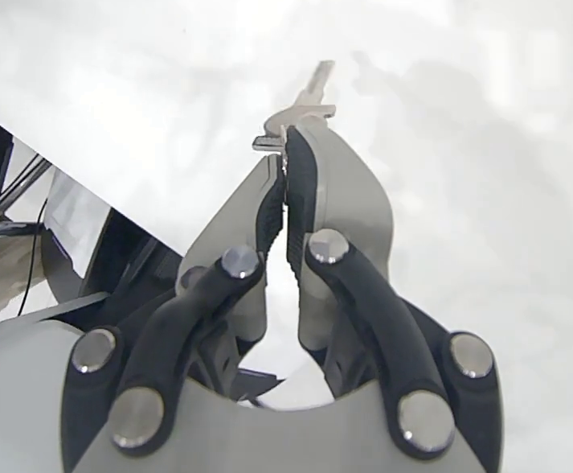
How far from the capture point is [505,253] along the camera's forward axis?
0.226 metres

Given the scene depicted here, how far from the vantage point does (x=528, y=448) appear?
304 mm

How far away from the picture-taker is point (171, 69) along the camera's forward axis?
220mm

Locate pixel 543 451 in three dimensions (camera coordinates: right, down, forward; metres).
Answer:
(0.193, 0.163, 0.302)

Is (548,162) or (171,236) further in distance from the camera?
(171,236)

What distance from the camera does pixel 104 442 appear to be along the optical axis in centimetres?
6.1

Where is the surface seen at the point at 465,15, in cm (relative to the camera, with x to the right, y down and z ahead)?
(8.6, -10.4, 16.3)

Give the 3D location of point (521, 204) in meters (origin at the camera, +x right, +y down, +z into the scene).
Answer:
(0.131, -0.016, 0.207)

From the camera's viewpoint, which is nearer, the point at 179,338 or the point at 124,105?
the point at 179,338

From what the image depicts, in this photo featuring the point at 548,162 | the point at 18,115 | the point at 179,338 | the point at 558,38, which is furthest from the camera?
the point at 18,115

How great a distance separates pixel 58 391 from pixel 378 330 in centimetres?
36.4

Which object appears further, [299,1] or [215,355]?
[299,1]

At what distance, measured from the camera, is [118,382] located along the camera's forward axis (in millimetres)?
75

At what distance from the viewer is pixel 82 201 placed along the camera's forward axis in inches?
26.26

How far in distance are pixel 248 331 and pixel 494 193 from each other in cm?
17.4

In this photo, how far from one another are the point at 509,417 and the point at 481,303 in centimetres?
10.6

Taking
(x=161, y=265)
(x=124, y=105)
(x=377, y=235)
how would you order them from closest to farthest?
(x=377, y=235) < (x=124, y=105) < (x=161, y=265)

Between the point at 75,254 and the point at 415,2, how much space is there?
0.762 m

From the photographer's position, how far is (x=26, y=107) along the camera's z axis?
0.872ft

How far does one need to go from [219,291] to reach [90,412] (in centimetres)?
2.9

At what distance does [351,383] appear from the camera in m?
0.083

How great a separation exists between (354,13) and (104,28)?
15.5 centimetres

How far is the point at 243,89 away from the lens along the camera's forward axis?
21.5cm
